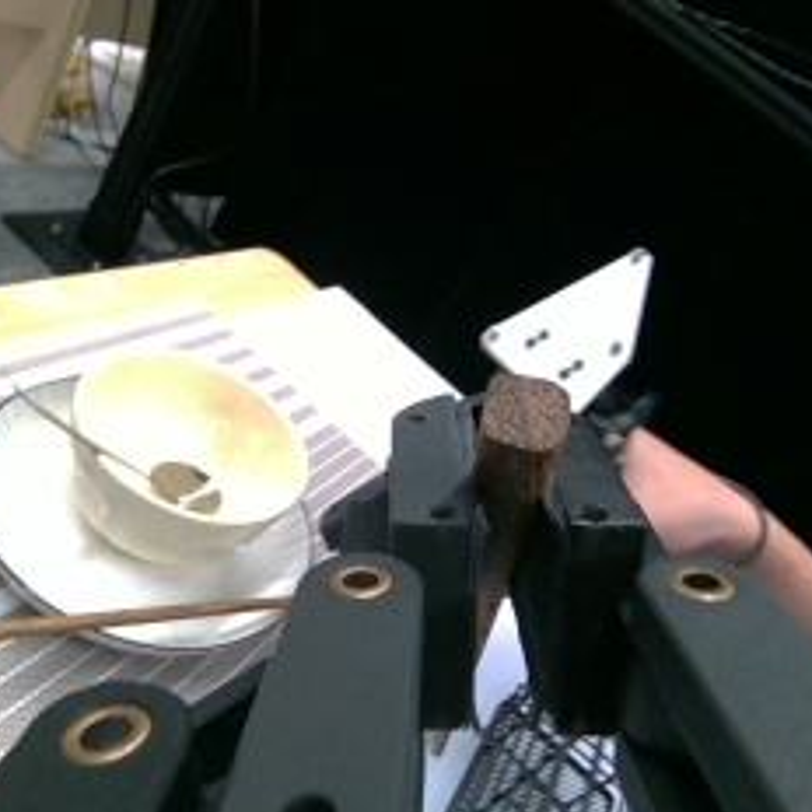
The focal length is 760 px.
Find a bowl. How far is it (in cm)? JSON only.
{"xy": [166, 407], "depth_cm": 42.1}
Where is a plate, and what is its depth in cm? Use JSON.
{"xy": [75, 575], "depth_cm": 35.9}
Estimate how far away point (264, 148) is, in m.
1.610
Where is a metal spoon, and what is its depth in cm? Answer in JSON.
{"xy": [176, 481], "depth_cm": 40.5}
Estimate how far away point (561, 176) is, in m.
1.339
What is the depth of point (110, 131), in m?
2.172
